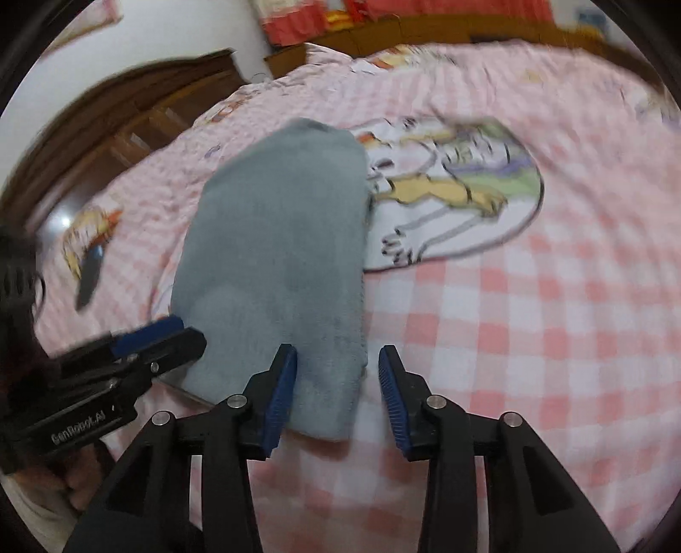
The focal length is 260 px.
Q1. 10 inches — is point (307, 391) closer than that to the camera?
A1. Yes

Q2. In this picture, how far from the camera is the pants at pixel (277, 238)?
A2. 5.7 inches

Q3. How far off is point (343, 322) from whoever took this picture?
A3. 4.8 inches

Q4. Could you check if point (153, 122) is closer to the camera than 10 inches?
A4. No

Q5. distance from camera to point (219, 161)?
A5. 17.2 inches

Q6. Depth reading at point (287, 131)?
A6. 7.1 inches

Q7. Which is more close to camera, point (305, 89) or point (499, 86)?
A7. Point (499, 86)

Q8. Estimate the distance that separates the pants at pixel (277, 238) and point (219, 161).
A8. 16.5 inches

